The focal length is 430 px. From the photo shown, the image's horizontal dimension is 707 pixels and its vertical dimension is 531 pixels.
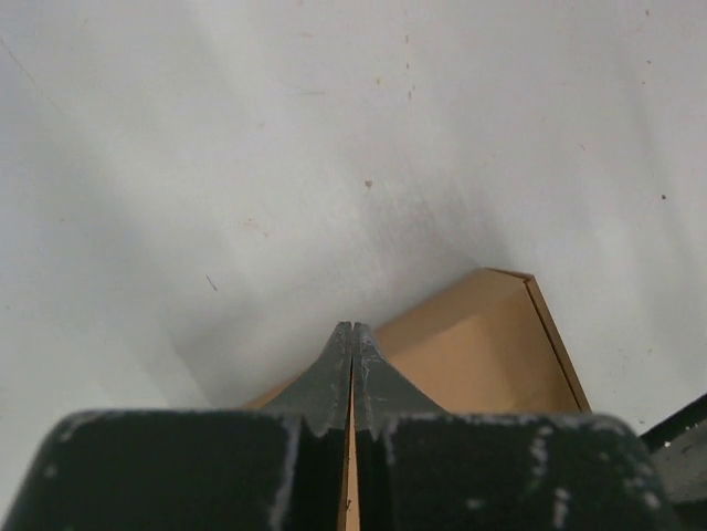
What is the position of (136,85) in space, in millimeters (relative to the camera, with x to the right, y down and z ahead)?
(-112, -96, 222)

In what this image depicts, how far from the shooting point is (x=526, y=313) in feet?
0.722

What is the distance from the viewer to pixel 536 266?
28.0 centimetres

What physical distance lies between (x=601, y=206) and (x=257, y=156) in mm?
221

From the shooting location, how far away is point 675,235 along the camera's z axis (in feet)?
0.985

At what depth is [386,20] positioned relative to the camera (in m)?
0.244

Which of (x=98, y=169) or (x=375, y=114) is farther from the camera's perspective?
(x=375, y=114)

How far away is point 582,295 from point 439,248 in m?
0.105

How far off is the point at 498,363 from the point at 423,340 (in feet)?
0.133

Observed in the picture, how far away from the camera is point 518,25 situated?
0.855 feet

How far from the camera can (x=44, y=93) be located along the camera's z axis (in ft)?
0.702

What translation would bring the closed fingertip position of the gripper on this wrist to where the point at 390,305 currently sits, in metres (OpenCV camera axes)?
(0.023, 0.002, 0.115)

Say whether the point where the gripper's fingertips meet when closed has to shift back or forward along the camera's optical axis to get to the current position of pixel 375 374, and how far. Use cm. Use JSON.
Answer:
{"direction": "back", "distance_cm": 4.9}

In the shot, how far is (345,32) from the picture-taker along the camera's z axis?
0.789 feet

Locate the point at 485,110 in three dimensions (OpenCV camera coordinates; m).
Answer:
(0.078, -0.098, 0.262)

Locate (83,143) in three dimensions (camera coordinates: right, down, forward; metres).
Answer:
(-0.137, -0.066, 0.220)

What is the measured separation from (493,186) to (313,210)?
112mm

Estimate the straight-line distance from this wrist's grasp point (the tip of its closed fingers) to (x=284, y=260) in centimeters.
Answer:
10.9

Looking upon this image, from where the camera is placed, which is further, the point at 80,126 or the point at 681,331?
the point at 681,331

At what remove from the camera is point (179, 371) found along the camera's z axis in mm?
243

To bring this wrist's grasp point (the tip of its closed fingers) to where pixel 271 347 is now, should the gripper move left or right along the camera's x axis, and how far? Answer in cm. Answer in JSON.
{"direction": "left", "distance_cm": 4.7}

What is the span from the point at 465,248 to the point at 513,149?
0.068 metres

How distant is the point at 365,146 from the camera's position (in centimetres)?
25.0

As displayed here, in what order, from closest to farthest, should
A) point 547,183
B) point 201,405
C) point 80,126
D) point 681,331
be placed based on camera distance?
point 80,126 < point 201,405 < point 547,183 < point 681,331

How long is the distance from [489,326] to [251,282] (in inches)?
5.12

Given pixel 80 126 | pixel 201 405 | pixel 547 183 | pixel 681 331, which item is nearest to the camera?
pixel 80 126

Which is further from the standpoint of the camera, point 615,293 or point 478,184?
point 615,293
